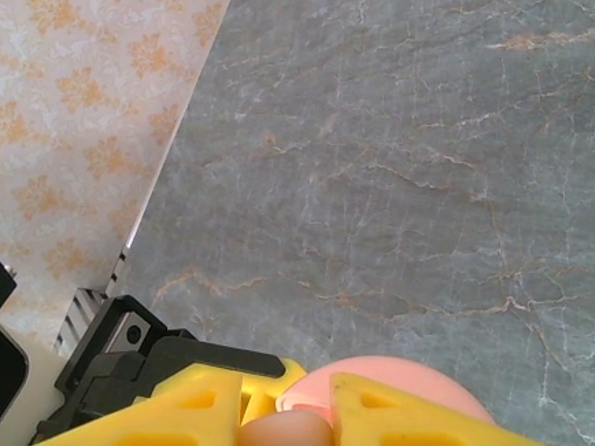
- distance camera to the point at (244, 246): 49.0 centimeters
- distance camera to the point at (562, 63): 31.3 centimeters
- distance camera to the point at (288, 379): 13.6 centimeters
- distance camera to the point at (592, 439): 26.5 centimeters
